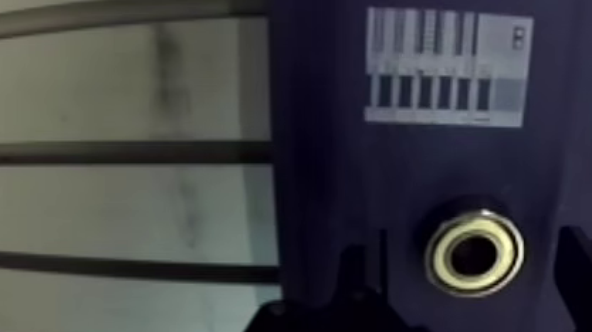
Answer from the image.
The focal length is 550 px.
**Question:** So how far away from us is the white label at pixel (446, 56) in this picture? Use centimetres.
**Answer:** Roughly 16.0 centimetres from the viewpoint.

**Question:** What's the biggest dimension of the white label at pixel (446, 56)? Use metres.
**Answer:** It comes to about 0.050 metres.

